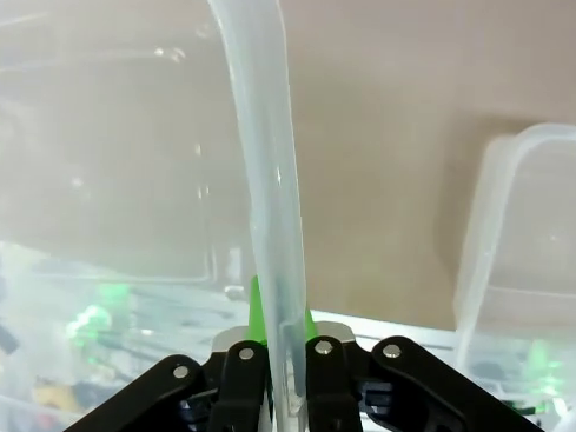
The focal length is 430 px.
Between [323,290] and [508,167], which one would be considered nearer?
[508,167]

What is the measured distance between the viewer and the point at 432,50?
305 millimetres

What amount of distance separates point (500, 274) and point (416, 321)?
3.50 inches

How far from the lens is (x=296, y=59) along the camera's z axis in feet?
1.055

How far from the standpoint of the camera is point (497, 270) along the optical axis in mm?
355

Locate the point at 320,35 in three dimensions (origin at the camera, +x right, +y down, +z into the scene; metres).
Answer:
(0.027, -0.139, 0.312)

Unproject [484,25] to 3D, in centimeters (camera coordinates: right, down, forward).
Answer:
(15.7, -14.9, 29.2)

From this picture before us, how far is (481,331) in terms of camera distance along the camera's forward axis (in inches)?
14.84

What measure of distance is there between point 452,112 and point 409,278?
0.148 meters

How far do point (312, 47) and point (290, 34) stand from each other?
0.020m

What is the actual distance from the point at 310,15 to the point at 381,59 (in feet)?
0.211

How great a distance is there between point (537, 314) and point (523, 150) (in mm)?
164

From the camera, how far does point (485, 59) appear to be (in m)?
0.301

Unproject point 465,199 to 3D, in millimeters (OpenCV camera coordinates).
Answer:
(149, -13, 339)

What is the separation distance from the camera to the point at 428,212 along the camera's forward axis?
347 millimetres

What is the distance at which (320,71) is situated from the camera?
32.2cm

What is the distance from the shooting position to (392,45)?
0.308 meters

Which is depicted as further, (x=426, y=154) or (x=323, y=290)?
(x=323, y=290)

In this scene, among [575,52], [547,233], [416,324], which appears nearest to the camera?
[575,52]

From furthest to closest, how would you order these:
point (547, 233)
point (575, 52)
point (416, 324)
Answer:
point (416, 324) > point (547, 233) > point (575, 52)

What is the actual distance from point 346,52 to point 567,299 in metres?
0.312

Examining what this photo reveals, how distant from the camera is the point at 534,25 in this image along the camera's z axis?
0.934 feet
